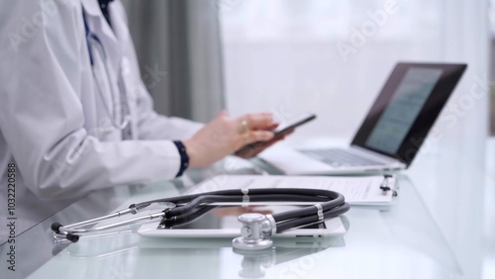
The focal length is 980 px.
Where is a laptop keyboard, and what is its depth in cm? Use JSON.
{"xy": [340, 157], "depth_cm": 158.2}
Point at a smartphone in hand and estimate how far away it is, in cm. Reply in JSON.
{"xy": [280, 131], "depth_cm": 151.9}
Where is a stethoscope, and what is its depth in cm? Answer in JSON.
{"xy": [203, 203], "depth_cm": 113.8}
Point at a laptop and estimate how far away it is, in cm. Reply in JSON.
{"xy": [382, 126], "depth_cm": 165.9}
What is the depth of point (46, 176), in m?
1.352
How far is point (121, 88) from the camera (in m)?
1.670
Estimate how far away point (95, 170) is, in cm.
135.4
